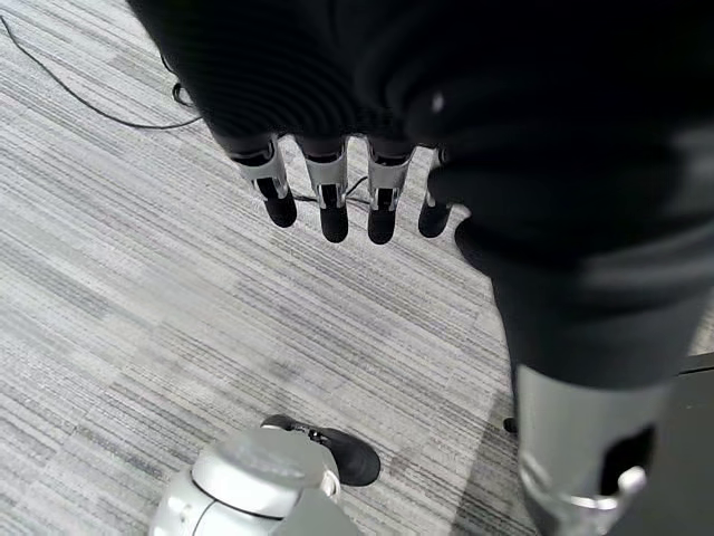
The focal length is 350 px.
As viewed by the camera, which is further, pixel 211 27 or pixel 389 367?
pixel 389 367

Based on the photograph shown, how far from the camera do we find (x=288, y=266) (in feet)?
1.896

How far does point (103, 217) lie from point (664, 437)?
77.4cm

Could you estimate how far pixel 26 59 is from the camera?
25.42 inches

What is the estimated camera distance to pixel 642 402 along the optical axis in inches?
2.90

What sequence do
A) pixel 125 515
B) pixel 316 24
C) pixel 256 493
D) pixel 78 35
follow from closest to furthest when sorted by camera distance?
1. pixel 316 24
2. pixel 256 493
3. pixel 125 515
4. pixel 78 35

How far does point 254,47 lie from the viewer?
0.065 meters

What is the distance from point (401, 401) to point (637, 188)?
0.529 metres

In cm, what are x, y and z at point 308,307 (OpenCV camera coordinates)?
(-9.1, 3.2, 56.5)

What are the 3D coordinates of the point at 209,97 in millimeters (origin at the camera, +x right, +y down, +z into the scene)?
(-35, -43, 79)

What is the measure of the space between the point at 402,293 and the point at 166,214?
0.416 m

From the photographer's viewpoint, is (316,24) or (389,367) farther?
(389,367)

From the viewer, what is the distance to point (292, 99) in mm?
77

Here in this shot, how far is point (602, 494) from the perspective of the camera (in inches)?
3.52

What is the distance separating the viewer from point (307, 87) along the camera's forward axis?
0.073 m

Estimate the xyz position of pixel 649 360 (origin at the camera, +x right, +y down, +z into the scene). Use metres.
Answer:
(0.054, 0.014, 0.066)

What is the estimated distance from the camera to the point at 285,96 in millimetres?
76

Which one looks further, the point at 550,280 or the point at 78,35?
the point at 78,35

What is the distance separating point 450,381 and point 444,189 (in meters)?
0.532

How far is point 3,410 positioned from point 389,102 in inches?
26.57

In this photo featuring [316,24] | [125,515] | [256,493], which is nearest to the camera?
[316,24]

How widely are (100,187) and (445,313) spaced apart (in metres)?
0.617

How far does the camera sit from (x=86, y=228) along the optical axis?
0.564 metres
